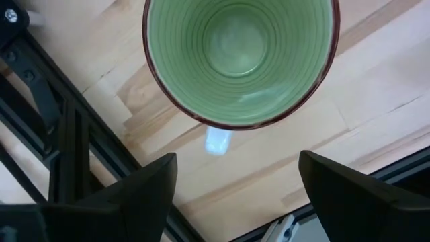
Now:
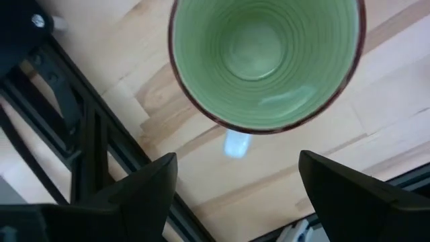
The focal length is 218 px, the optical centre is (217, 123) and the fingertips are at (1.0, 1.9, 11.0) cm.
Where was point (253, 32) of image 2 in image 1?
[236, 29]
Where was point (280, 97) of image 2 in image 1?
[260, 92]
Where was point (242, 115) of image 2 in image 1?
[223, 112]
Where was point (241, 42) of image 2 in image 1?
[225, 39]
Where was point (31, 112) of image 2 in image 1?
[8, 112]
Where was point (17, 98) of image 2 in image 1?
out of view
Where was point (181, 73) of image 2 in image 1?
[158, 72]
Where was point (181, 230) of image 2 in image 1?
[168, 230]
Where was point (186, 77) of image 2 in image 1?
[165, 76]
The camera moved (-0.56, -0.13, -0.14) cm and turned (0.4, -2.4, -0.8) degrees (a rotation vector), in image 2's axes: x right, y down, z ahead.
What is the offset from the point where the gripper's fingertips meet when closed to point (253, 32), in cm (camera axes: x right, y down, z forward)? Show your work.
Same point in image 1: (236, 29)
Lens distortion: small
With the camera's turn undone = (236, 29) rotated by (-0.4, 2.4, 0.8) degrees = (246, 31)
Disparity in x = 246 - 253 = -7 px, too small to triangulate
Depth by eye: about 18.1 cm
Right of the camera = (x - centre x) * depth / focal length = (253 - 217) * 18.1 / 218 = 3.0 cm
Down from the camera = (y - centre y) * depth / focal length = (32 - 123) * 18.1 / 218 = -7.6 cm
Offset = (right, down, depth) - fingertips = (3.0, -7.6, 18.1) - (1.0, 1.9, 11.0) = (2.0, -9.5, 7.1) cm
Between the fingers? no
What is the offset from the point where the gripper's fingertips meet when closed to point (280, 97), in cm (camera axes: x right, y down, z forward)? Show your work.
Same point in image 1: (260, 92)
Lens distortion: small
With the camera's turn undone = (260, 92) rotated by (-0.4, 2.4, 0.8) degrees = (270, 94)
Disparity in x = 270 - 280 = -10 px
Pixels from centre = 270 - 217 = 53 px
Depth = (focal length * move right - pixels from centre * move ahead) / disparity = (218 * (-0.56) - 53 * (-0.14)) / (-10) = (-122.08 - (-7.42)) / (-10) = -114.66 / (-10) = 11.5 cm
Right of the camera = (x - centre x) * depth / focal length = (280 - 217) * 11.5 / 218 = 3.3 cm
Down from the camera = (y - centre y) * depth / focal length = (97 - 123) * 11.5 / 218 = -1.4 cm
Offset = (right, down, depth) - fingertips = (3.3, -1.4, 11.5) - (1.0, 1.9, 11.0) = (2.3, -3.3, 0.5) cm
Between the fingers? no
